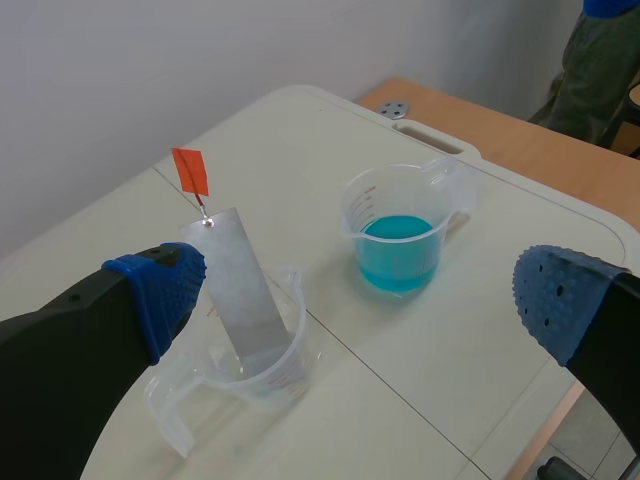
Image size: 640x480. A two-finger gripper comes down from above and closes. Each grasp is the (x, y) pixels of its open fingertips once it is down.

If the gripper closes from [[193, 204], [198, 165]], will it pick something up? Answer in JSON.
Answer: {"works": true}

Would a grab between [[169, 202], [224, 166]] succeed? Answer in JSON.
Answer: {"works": true}

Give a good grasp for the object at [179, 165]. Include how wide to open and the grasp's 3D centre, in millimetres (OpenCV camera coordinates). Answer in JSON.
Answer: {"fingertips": [[169, 188], [227, 181]], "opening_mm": 44, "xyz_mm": [-88, -45, 276]}

